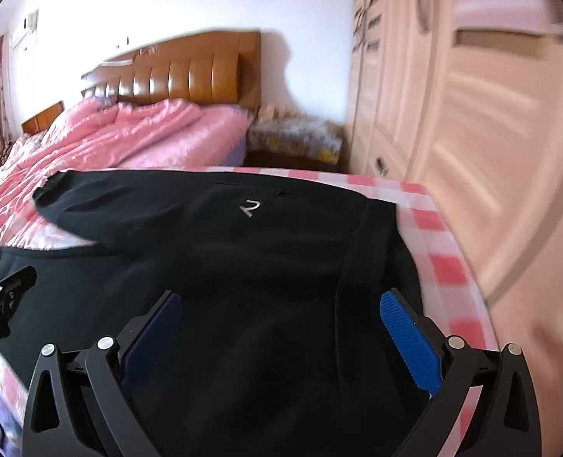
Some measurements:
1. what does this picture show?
a bedroom where dark clothing is spread out on a bed with a pink and white checked sheet, with a brown headboard behind and a wardrobe on the right.
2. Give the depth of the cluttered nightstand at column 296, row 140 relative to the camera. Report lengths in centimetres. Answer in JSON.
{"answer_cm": 132.4}
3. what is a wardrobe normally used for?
it's used for storing clothes.
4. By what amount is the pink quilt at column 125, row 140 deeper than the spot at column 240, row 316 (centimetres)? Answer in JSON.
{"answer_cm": 64.3}
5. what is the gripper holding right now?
nothing that i can see
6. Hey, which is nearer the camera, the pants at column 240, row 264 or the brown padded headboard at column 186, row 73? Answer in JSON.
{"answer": "pants"}
